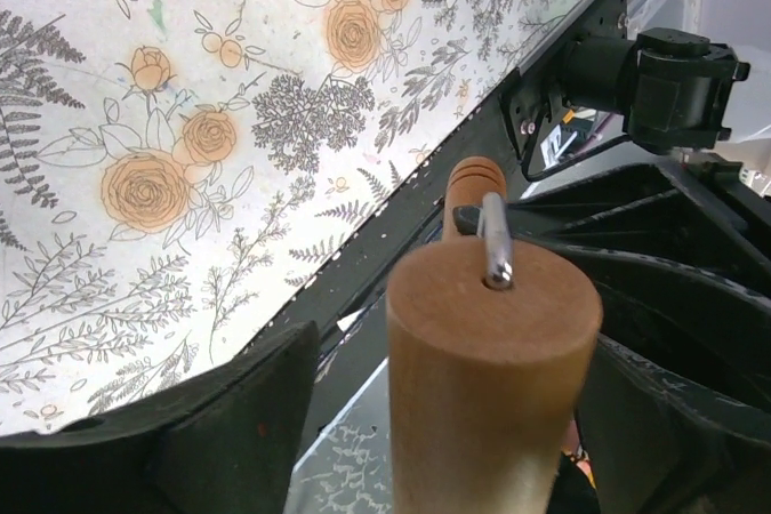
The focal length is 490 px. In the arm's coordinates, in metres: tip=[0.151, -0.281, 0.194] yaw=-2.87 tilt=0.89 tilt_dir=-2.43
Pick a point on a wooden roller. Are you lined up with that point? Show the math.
Wooden roller: at (492, 347)
Where the gripper would land if lowered straight down: (184, 194)
Error right in the image ~ -0.036 m (as if seen from straight overhead; perspective puts the point's pixel right of the landing spot)
Error up in the image ~ 0.042 m (as if seen from straight overhead; perspective puts the point's pixel below the landing spot)
Image right, in the arm's axes = (cos(yaw), sin(yaw)) = (cos(-2.87), sin(-2.87)) = (-0.963, -0.268)
Image up, in the arm's axes = (-sin(yaw), cos(yaw)) = (0.268, -0.963)
Move = error right * image right + error up * image up = -0.036 * (-0.963, -0.268) + 0.042 * (0.268, -0.963) = (0.046, -0.031) m
New position = tip + move = (0.151, -0.281) + (0.046, -0.031) = (0.197, -0.312) m
Distance to move = sqrt(0.046**2 + (-0.031)**2) = 0.055 m
Lined up (within 0.02 m)? 0.055 >= 0.02, so no
